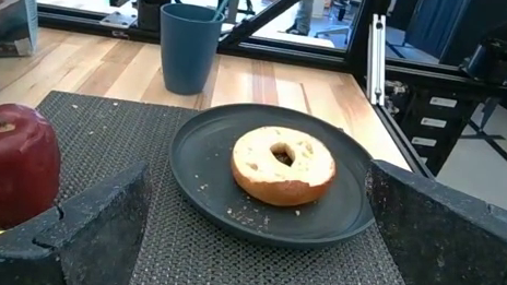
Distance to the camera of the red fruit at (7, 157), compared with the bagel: closer.
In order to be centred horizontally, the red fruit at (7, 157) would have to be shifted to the right.
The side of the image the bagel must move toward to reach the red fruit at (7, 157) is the left.
